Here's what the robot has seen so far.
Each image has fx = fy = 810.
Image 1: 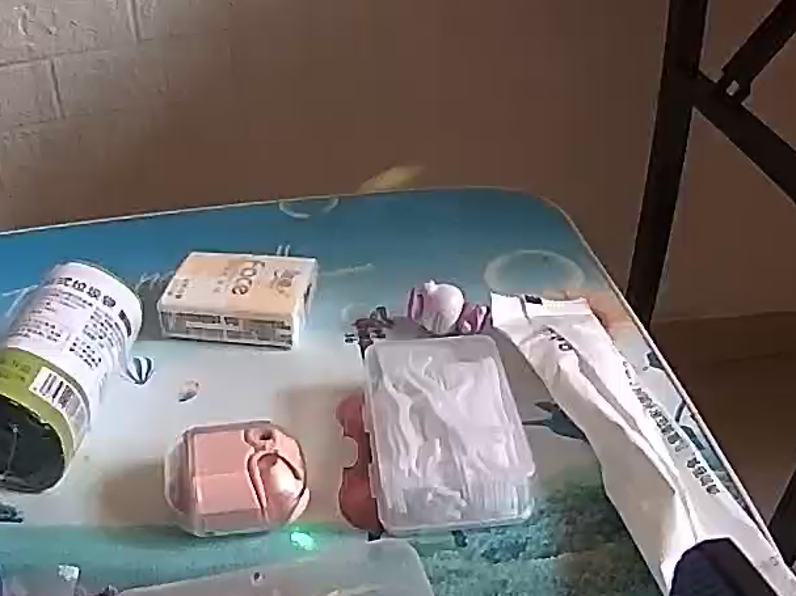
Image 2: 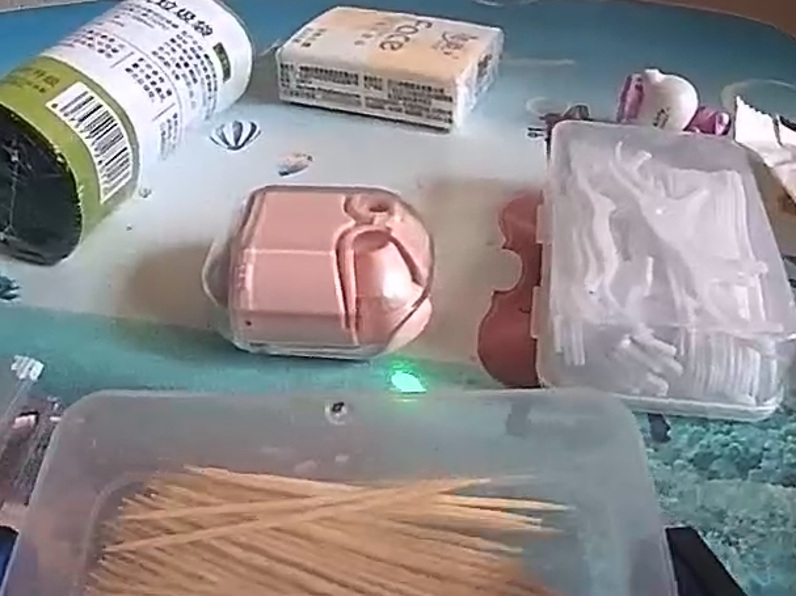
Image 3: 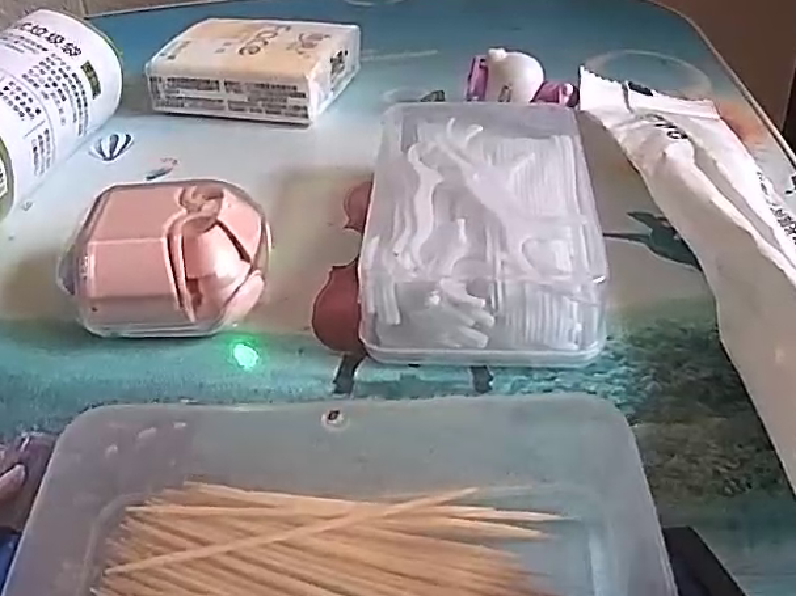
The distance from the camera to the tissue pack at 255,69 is 254 millimetres.
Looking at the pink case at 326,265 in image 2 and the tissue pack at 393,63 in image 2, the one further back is the tissue pack.
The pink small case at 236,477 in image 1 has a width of 47 millimetres.
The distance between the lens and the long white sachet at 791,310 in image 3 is 144 millimetres.
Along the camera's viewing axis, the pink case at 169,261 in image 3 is 172 millimetres out.
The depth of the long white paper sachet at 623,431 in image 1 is 266 millimetres.
